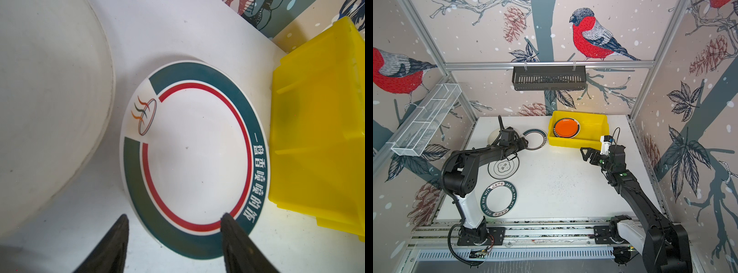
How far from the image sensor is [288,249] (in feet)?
0.72

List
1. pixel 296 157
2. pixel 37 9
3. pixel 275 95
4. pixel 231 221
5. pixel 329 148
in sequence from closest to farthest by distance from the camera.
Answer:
pixel 231 221 → pixel 37 9 → pixel 329 148 → pixel 296 157 → pixel 275 95

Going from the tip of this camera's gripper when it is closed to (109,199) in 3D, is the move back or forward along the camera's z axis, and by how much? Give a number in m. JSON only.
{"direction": "forward", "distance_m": 0.025}

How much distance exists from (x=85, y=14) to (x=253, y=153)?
0.743ft

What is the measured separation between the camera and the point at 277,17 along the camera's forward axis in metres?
0.29

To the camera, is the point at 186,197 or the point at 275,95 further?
the point at 275,95

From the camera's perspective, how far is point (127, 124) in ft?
0.39

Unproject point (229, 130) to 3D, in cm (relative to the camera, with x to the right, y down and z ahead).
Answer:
(5.8, -0.7, 19.5)

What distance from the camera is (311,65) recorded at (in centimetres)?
22.3

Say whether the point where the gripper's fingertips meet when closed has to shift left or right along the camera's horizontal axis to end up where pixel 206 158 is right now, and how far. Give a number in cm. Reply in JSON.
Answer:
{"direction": "right", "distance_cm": 3.3}

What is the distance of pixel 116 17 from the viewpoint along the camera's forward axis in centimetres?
14.9

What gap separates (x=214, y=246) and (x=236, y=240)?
0.269ft

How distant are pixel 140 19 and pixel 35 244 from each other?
0.665 ft

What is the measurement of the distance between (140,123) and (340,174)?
195 mm

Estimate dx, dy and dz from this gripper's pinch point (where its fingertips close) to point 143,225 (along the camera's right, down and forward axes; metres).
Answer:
(-0.022, 0.011, 0.016)

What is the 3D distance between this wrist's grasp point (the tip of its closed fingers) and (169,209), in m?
0.04

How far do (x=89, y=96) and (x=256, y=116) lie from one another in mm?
192

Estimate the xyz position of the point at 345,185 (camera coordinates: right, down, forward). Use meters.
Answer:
(0.151, 0.042, 0.152)

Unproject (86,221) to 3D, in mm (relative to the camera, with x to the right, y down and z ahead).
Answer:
(-70, 58, 110)

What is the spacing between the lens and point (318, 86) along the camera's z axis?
0.20 meters

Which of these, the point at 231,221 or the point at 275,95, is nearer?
the point at 231,221

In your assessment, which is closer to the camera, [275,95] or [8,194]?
[8,194]

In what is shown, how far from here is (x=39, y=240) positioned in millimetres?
95

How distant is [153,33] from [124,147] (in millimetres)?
128

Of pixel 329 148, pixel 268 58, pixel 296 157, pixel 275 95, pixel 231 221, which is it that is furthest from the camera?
pixel 268 58

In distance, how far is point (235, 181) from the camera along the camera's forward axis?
18.5 cm

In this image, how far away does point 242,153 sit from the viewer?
197 mm
